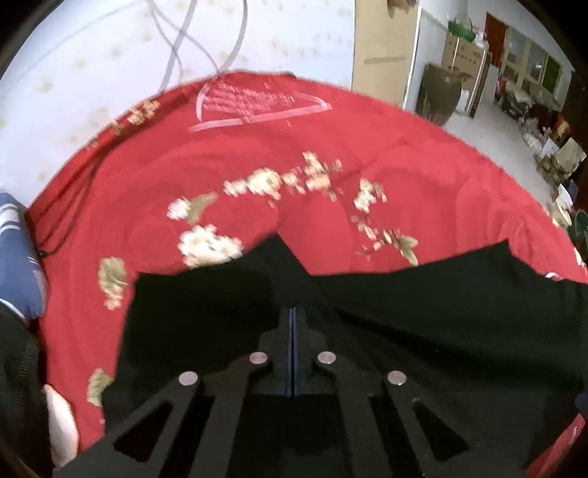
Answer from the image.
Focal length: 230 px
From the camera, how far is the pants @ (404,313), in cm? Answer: 12.6 centimeters.
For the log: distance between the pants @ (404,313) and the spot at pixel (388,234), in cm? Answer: 6.6 centimeters.
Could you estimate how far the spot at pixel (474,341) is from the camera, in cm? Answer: 10.4 centimeters.
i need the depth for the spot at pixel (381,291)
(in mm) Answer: 136 millimeters.
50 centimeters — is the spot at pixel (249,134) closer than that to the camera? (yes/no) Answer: Yes.
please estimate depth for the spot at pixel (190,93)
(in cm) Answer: 28.1 centimeters.
